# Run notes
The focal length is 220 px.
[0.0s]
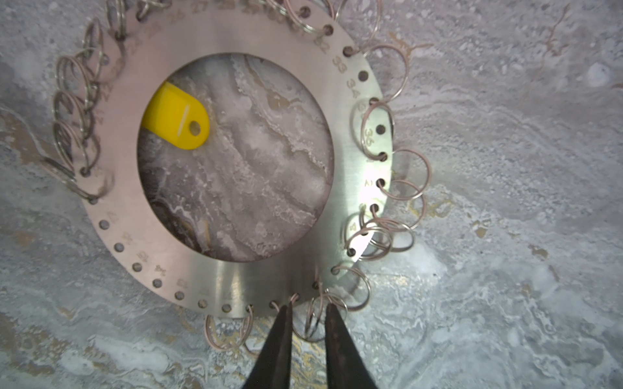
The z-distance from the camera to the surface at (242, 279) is one hundred six millimetres.
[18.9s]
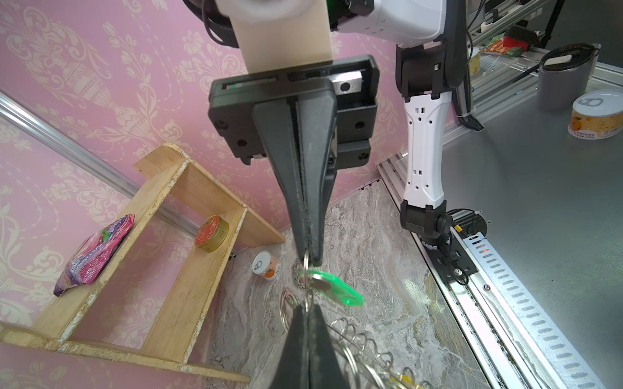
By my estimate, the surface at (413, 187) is four hundred thirty-nine millimetres from the camera.
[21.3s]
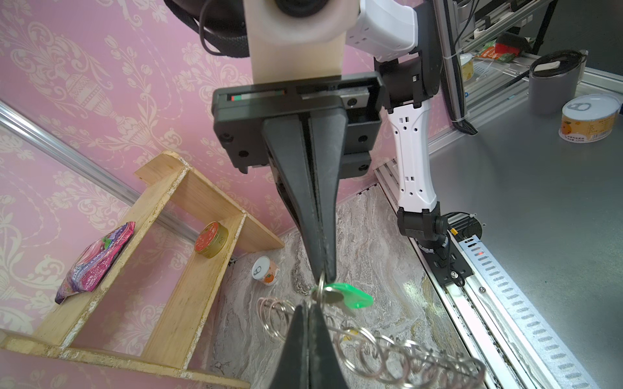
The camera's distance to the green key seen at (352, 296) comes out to one hundred twelve millimetres.
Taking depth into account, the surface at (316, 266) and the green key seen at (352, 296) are twenty-six millimetres apart.
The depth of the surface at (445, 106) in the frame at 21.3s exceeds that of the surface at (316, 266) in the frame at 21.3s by five hundred seventy-three millimetres.
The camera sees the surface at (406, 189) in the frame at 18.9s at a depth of four hundred fifty-two millimetres.
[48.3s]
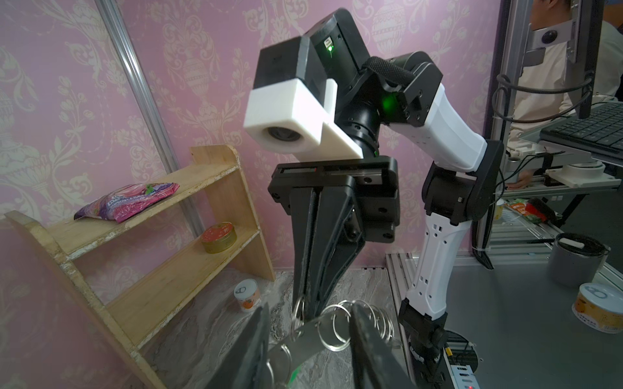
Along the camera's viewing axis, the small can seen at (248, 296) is six hundred eighty-four millimetres out.
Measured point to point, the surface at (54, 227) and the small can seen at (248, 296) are four hundred seventy millimetres apart.
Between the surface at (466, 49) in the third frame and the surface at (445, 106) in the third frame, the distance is three hundred seventy-five millimetres.
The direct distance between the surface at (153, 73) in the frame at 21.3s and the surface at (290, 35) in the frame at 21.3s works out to six hundred forty millimetres.
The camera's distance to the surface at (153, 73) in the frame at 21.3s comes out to five hundred forty millimetres.
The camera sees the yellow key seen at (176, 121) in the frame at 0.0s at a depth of ninety-six millimetres.
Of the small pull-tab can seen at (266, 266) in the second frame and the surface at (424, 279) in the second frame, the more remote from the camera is the small pull-tab can seen at (266, 266) in the second frame.
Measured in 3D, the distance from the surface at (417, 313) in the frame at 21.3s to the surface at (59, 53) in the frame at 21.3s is nine hundred sixty-nine millimetres.
